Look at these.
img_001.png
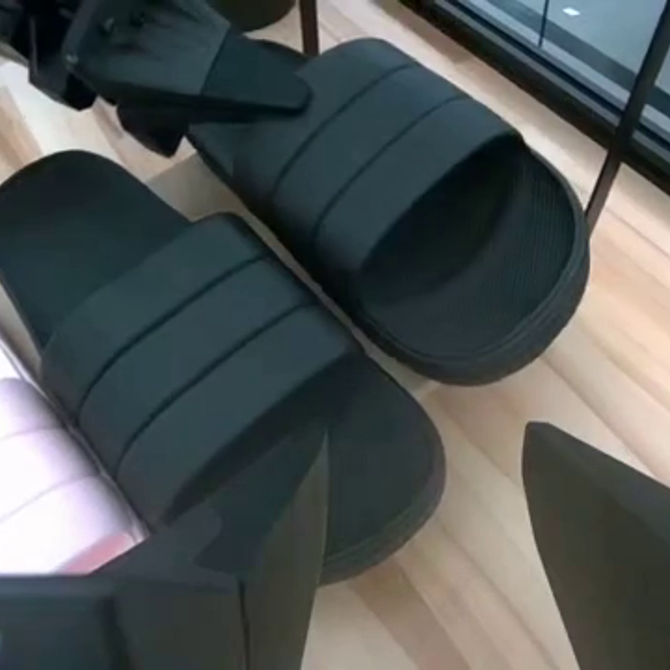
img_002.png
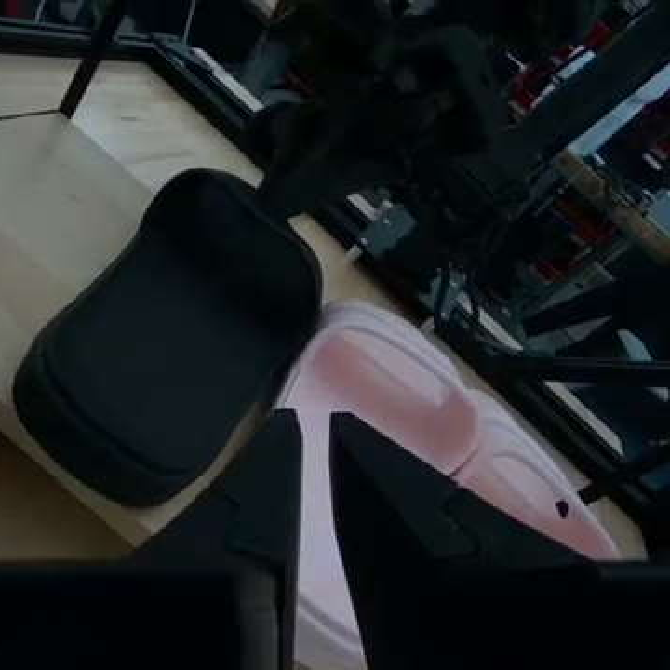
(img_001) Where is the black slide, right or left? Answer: Right
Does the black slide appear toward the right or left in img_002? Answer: Left
